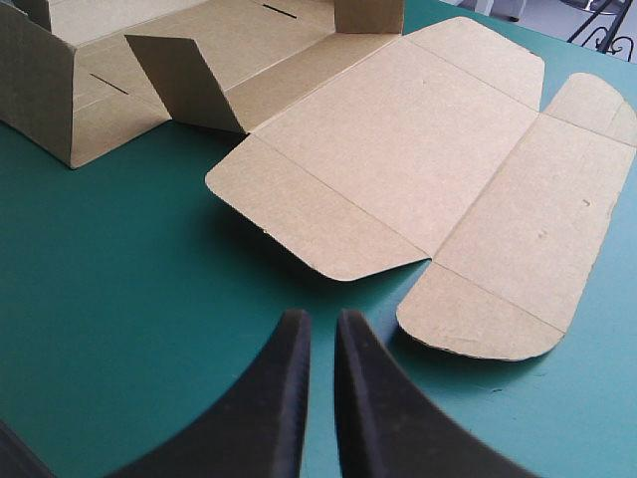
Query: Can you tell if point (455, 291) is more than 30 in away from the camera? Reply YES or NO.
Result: NO
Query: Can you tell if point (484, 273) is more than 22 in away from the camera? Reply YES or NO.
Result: NO
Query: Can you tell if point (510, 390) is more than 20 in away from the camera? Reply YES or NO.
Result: NO
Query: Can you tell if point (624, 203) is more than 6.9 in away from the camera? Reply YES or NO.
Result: YES
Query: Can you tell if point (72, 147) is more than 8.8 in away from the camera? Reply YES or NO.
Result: YES
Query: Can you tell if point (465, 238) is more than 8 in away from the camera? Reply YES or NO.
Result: YES
